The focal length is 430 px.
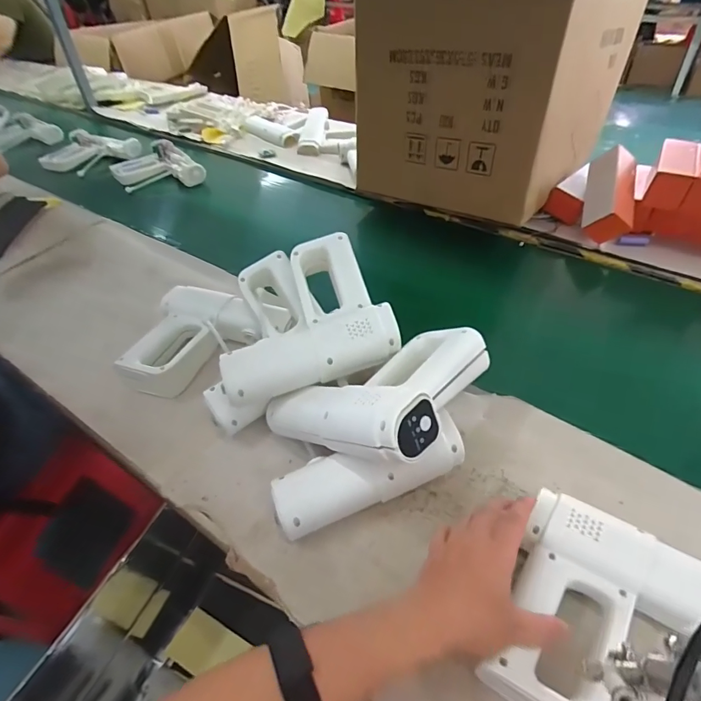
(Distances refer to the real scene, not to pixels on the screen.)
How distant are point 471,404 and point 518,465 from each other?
0.326 feet

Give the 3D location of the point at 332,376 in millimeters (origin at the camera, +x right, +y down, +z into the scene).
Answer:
(-21, 31, 519)

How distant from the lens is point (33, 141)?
5.293 ft

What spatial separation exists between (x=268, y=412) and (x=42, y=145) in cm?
176.2

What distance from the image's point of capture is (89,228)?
3.284 feet

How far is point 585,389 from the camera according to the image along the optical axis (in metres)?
0.83

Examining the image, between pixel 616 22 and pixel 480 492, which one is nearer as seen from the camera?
pixel 480 492

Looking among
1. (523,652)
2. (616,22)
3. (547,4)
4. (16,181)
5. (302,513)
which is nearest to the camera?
(523,652)

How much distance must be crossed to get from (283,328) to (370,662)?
0.43m

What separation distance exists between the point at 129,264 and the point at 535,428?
35.04 inches

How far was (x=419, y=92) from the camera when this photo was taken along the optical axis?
780mm

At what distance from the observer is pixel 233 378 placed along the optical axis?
1.609ft

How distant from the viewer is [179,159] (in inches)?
49.34

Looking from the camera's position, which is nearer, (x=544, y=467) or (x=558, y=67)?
(x=544, y=467)

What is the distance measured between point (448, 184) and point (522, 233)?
18.0 cm

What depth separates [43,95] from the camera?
6.641 ft

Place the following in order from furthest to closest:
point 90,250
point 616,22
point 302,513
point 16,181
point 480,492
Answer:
1. point 16,181
2. point 90,250
3. point 616,22
4. point 480,492
5. point 302,513

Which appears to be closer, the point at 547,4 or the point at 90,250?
the point at 547,4

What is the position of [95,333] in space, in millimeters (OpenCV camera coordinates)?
(-507, -33, 864)

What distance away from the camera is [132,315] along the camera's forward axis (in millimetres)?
928

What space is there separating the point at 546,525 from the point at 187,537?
31.98 inches

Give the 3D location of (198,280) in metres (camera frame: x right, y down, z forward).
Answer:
(-0.327, -0.151, 0.935)

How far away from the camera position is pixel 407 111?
806mm
